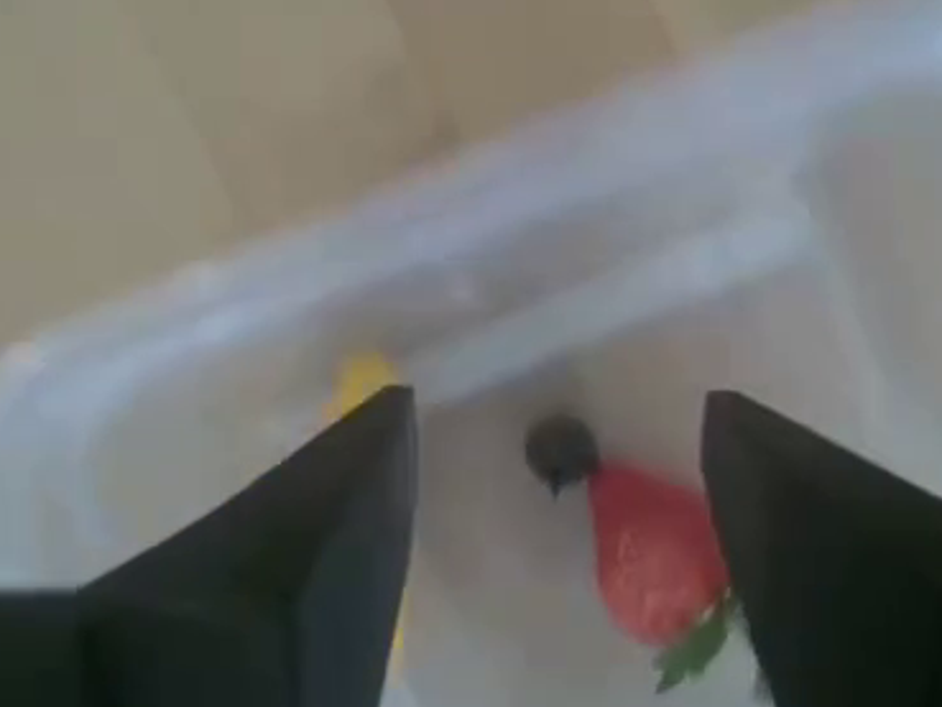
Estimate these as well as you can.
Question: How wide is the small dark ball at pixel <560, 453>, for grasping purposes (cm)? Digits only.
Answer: 1.5

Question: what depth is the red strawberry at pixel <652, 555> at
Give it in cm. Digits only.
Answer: 16.8

